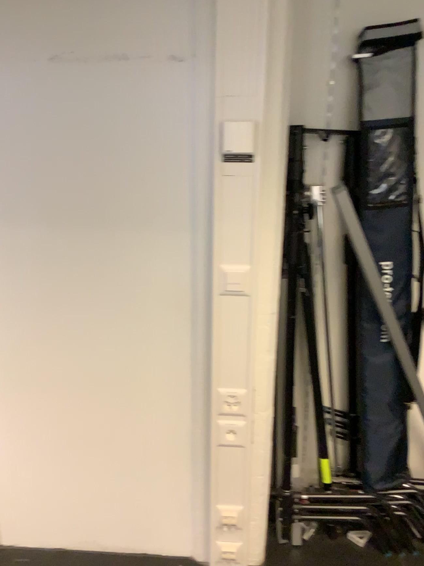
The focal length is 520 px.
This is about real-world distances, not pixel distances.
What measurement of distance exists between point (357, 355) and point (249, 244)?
0.67 metres

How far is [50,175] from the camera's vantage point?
147 centimetres

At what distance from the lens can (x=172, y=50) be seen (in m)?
1.34

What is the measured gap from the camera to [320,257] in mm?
1847

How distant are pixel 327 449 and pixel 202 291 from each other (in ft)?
3.07

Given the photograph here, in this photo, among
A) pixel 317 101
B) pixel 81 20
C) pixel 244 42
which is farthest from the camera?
pixel 317 101

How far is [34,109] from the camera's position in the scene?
141 centimetres

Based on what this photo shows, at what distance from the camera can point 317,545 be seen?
1.96m

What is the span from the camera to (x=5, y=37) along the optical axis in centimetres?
136

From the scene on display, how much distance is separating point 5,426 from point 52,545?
50 cm

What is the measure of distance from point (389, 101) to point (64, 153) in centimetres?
95

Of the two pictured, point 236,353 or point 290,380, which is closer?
point 236,353

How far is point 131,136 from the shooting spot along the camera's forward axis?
1422mm

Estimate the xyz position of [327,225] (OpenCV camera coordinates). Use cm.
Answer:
(40, -20, 180)

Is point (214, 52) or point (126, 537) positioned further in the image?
point (126, 537)

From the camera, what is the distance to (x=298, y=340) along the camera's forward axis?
6.32 feet

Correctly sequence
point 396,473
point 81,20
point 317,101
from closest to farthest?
point 81,20, point 317,101, point 396,473

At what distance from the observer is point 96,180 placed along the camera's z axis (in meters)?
1.47

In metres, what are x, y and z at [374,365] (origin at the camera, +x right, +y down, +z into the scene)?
(0.54, 0.28, 1.76)

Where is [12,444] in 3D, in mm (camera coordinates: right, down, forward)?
(-680, 550, 1804)

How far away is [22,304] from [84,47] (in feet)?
2.54

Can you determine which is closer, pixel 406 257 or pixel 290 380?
pixel 406 257

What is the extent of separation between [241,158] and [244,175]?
0.05 metres
